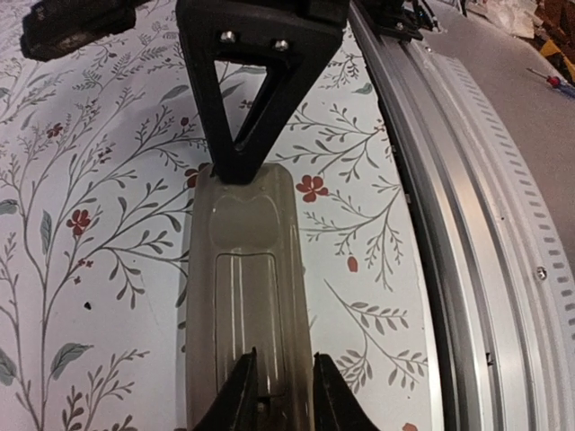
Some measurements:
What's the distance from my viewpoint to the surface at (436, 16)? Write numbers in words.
Four hundred twelve millimetres
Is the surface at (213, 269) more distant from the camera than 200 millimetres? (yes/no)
No
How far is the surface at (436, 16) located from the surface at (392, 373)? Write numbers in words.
Five hundred forty-seven millimetres
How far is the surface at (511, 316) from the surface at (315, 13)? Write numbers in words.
One hundred ninety millimetres
